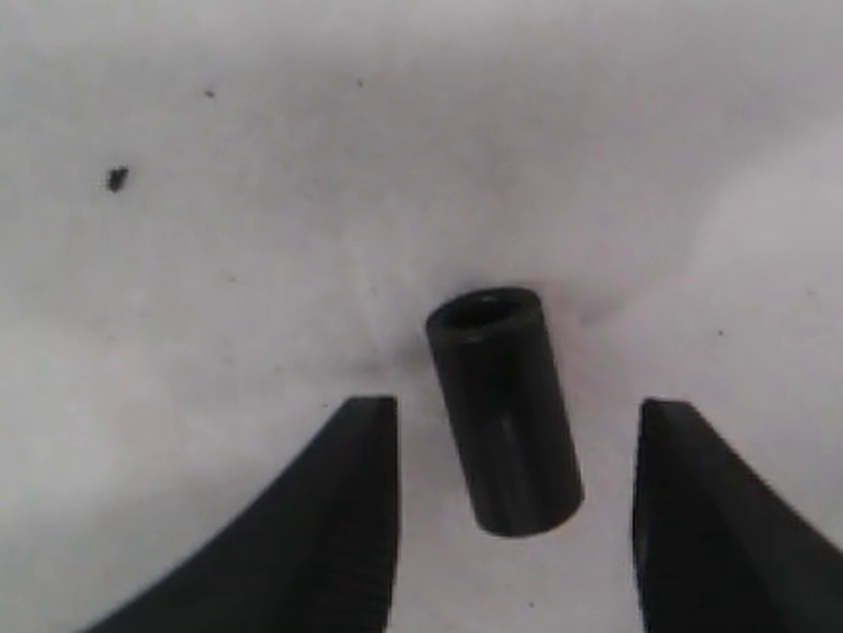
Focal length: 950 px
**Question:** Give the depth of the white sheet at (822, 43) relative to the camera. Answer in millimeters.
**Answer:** 159mm

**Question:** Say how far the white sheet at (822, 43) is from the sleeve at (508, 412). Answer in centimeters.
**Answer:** 8.0cm

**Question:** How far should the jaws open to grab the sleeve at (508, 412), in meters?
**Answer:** 0.019m

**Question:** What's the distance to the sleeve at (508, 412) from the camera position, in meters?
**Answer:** 0.143m

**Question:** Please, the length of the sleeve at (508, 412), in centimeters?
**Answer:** 3.9cm

